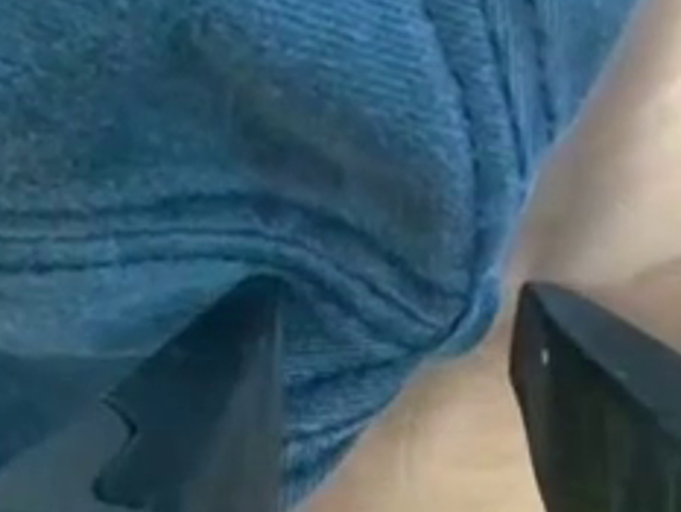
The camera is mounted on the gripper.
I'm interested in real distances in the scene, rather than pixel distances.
Operator: Based on this photo, what's the distance between the point at [495, 349] and the point at [504, 419]?
Robot: Approx. 0.9cm.
Operator: What is the depth value of the point at [226, 121]?
Robot: Approx. 9.2cm.
Operator: What's the distance from my viewpoint to the point at [480, 288]?
Robot: Approx. 10.7cm.
Operator: How much further away from here is the point at [495, 349] than the point at [229, 19]?
Robot: Approx. 3.4cm.
Operator: Please compute the straight-line distance between the point at [229, 19] and the point at [480, 288].
Robot: Approx. 4.2cm.
Operator: What depth would a depth sensor at the camera report for the point at [504, 419]?
Robot: Approx. 11.9cm.
Operator: i need the depth for the point at [539, 127]
Robot: Approx. 10.1cm.
Operator: the depth at the point at [387, 103]?
Robot: Approx. 9.2cm.
